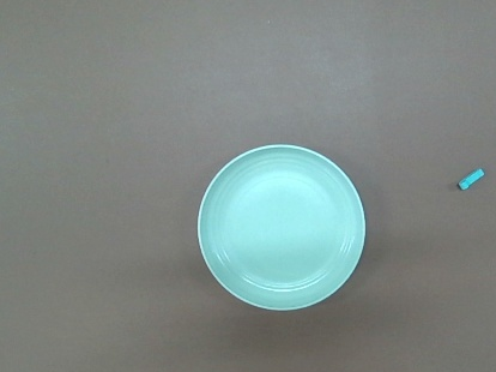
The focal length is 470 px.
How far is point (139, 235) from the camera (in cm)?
57.5
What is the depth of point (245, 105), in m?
0.546
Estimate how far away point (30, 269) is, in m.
0.584
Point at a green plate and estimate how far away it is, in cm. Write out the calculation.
Position in the image: (280, 223)
Edges: (198, 228), (364, 228)
Apparent size = 364 − 198 = 166 px
Physical size ≈ 19.6 cm
Distance from the camera = focal length × physical size / apparent size = 470 × 19.6 / 166 = 55.5 cm
